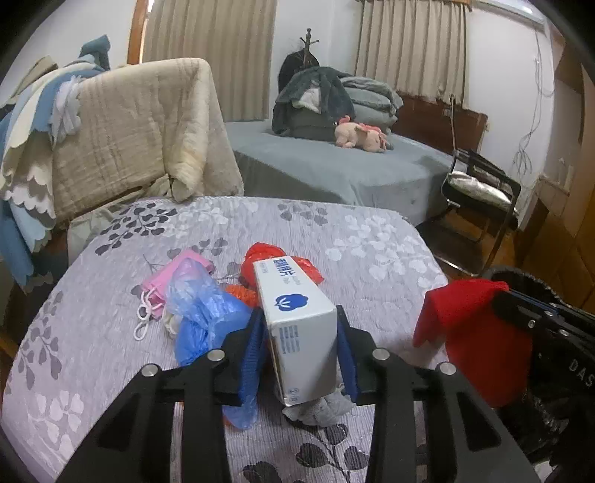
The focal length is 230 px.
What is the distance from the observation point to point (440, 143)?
1.80 meters

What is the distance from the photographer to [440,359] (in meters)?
0.18

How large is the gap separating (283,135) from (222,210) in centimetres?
121.3

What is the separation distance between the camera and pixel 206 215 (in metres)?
0.35

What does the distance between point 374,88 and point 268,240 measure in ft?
4.64

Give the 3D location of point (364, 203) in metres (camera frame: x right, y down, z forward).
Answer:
(0.222, -0.166, 0.719)

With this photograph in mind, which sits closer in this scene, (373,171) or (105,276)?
(105,276)

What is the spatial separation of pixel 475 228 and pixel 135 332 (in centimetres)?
222.8

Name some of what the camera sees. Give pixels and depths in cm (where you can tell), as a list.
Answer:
- crumpled red plastic bag (260, 256)
- blue plastic bag (204, 316): 14.5 cm
- grey floral quilt (335, 230): 34.7 cm
- white cardboard box (298, 316): 9.2 cm

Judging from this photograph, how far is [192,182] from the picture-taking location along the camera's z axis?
35.6 centimetres

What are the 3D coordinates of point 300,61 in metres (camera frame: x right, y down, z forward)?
(0.040, -2.320, 2.023)

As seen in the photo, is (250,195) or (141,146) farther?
(250,195)

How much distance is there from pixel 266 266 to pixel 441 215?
1835 millimetres

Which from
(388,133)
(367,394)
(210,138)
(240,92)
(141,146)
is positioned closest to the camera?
(367,394)

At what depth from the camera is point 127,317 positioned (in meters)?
0.19

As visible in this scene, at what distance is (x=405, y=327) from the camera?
0.694 feet

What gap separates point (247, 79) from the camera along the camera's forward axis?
1.95 metres

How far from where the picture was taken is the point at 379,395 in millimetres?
61
